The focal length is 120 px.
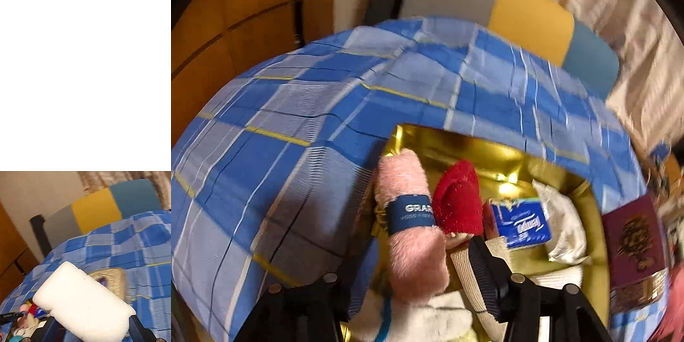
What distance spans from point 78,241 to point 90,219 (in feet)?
1.00

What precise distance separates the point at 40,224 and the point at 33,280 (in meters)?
0.72

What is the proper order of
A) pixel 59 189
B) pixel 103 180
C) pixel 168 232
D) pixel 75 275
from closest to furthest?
pixel 75 275, pixel 168 232, pixel 103 180, pixel 59 189

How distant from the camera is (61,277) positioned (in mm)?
113

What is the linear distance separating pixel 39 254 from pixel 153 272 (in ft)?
5.24

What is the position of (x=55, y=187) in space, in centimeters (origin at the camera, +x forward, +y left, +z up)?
(121.0, 33.4, 79.3)

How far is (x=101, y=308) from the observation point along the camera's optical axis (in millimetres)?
98

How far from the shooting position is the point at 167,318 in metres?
0.22

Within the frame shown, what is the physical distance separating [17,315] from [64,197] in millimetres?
1244

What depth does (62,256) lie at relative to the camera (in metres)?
0.85

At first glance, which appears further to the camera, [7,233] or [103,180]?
[7,233]

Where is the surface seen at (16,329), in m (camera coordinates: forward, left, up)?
(0.378, 0.290, -0.278)

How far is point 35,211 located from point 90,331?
1569 mm

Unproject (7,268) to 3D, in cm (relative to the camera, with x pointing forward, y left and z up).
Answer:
(120.7, 89.0, -8.4)

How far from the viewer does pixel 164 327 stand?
20.2cm

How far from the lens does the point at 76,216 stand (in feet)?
3.60

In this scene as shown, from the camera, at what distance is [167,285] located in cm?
30.7

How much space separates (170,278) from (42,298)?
0.38 metres

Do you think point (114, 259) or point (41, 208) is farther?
point (41, 208)

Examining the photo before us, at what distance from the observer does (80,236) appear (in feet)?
3.09

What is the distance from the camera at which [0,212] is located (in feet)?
4.23

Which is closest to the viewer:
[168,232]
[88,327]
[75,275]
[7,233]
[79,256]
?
[88,327]

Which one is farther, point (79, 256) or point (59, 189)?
point (59, 189)
